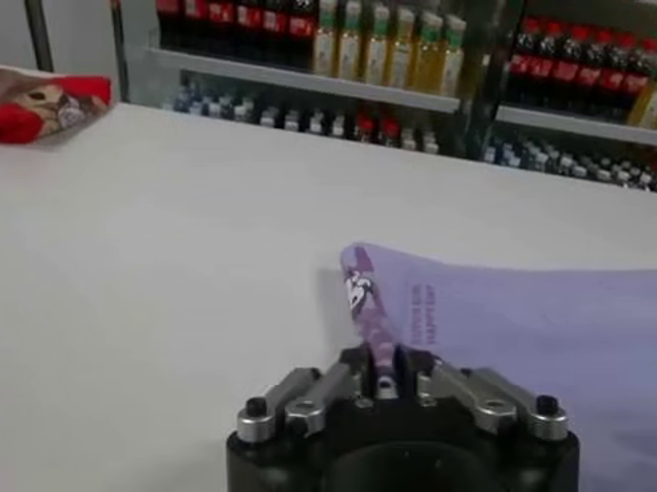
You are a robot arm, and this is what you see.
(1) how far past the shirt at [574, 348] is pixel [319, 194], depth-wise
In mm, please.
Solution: 144 mm.
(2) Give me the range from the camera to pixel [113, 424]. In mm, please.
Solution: 201 mm.
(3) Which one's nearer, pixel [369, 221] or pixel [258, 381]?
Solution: Pixel [258, 381].
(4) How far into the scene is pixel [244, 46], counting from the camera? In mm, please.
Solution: 1252 mm.
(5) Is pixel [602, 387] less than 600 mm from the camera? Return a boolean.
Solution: True
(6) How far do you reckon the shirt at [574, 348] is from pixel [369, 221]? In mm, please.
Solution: 190 mm.
